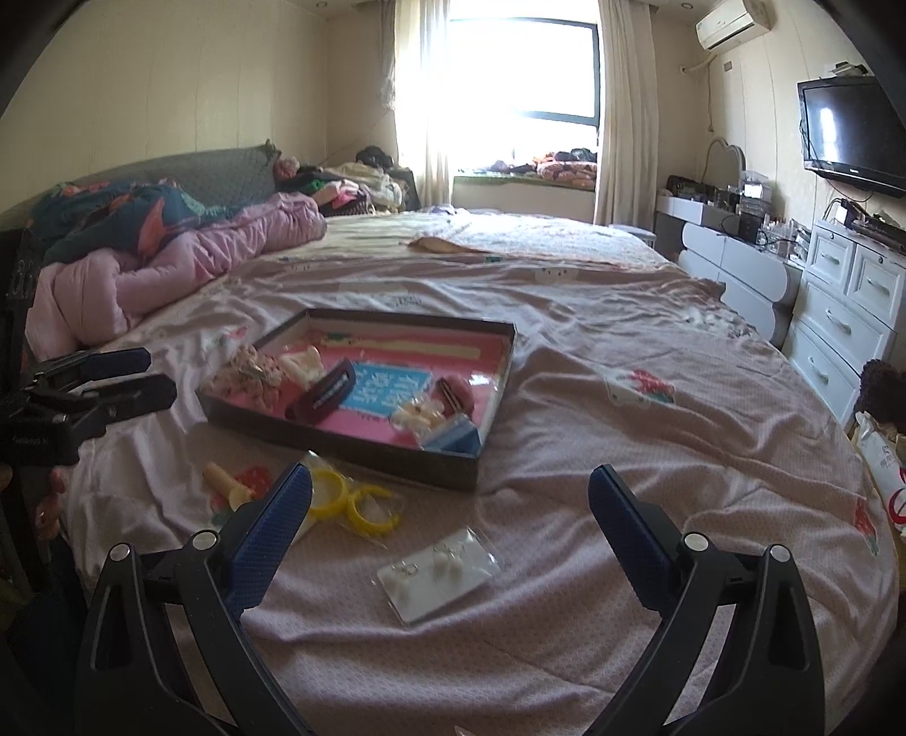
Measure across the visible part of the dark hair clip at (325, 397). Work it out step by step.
Physical size ≈ 3.5 cm
Edges: (312, 383), (336, 410)
Apparent size = √((336 - 312)² + (410 - 383)²) = 36 px
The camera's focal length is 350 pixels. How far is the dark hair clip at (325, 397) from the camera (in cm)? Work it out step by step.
Depth = focal length · physical size / apparent size = 350 · 3.5 / 36 = 34.0 cm
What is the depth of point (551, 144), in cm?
263.5
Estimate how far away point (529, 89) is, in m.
2.39
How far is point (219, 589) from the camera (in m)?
0.05
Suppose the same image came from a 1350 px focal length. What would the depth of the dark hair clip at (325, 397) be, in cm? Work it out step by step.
Depth = focal length · physical size / apparent size = 1350 · 3.5 / 36 = 131.2 cm
